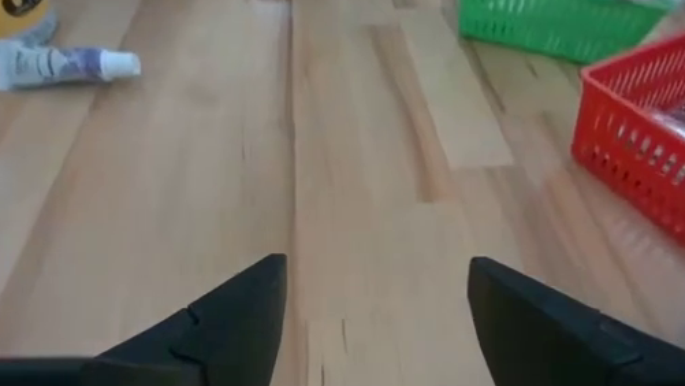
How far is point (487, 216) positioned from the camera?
0.242m

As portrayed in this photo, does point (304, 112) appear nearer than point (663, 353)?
No

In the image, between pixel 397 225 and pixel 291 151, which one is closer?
pixel 397 225

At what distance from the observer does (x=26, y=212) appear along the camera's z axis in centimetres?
24.0

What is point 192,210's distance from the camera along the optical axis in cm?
24.2

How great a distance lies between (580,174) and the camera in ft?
0.868

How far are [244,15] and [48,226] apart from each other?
24.3 cm

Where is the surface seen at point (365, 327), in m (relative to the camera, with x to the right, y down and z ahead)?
(0.010, 0.060, 0.199)

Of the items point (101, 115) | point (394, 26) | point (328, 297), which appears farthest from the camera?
point (394, 26)

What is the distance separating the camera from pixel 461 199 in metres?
0.250

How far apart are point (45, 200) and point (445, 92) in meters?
0.260

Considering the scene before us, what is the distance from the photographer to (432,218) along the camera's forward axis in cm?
24.1

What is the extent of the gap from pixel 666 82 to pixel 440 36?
0.543 feet

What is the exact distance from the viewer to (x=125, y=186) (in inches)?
9.95

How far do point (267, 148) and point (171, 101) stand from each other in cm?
8.5

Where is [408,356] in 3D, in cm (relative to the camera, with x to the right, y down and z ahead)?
(2.8, 7.0, 19.0)

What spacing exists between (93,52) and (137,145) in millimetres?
84

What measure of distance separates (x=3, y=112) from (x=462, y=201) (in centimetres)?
30.5

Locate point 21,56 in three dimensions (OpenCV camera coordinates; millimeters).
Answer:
(-221, -94, 304)

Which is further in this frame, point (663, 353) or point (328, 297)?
point (328, 297)

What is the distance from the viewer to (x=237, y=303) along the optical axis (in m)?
0.076

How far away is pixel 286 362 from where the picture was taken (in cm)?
18.8

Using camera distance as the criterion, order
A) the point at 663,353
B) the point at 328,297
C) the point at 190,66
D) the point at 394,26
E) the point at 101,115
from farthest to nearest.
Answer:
1. the point at 394,26
2. the point at 190,66
3. the point at 101,115
4. the point at 328,297
5. the point at 663,353
